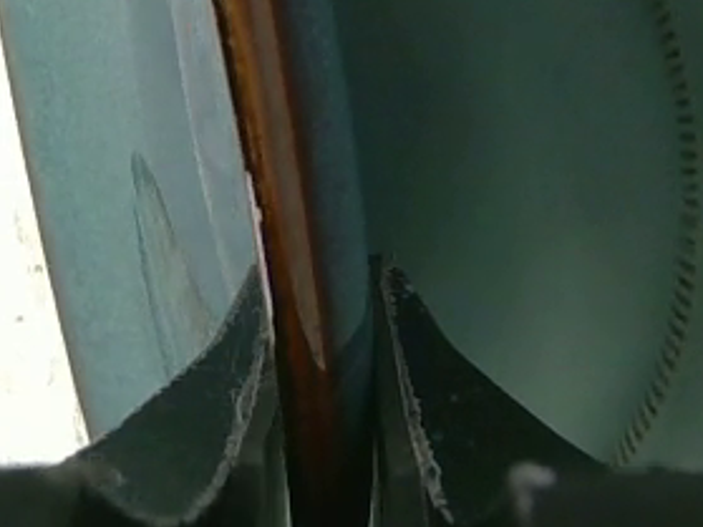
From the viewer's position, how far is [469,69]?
0.187 m

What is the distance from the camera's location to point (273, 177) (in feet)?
0.346

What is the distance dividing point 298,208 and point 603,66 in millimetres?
80

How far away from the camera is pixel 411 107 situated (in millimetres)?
199

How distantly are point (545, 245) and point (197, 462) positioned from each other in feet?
0.376

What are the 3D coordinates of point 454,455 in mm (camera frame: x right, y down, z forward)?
(8, 15, 80)

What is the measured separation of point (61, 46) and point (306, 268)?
0.139 m

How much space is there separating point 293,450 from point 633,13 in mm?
93

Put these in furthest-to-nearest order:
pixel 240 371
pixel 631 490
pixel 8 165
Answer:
pixel 8 165
pixel 240 371
pixel 631 490

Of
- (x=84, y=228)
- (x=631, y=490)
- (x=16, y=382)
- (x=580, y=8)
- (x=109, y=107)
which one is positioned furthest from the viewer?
(x=16, y=382)

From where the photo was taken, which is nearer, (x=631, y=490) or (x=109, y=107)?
(x=631, y=490)

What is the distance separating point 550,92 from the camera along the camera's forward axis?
0.174 m

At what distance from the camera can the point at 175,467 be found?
0.253 ft

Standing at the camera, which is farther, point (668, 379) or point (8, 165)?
point (8, 165)

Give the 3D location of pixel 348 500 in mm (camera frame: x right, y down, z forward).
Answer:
(0, 27, 117)

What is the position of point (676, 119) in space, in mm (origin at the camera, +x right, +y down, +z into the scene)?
(52, -23, 157)

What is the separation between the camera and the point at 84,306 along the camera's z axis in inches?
9.79

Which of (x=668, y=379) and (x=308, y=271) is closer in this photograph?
(x=308, y=271)

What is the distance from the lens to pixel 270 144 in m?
0.105

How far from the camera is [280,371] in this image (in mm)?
106

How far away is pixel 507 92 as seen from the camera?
0.181 meters

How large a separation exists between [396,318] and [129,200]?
0.116m

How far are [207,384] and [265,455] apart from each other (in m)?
0.015
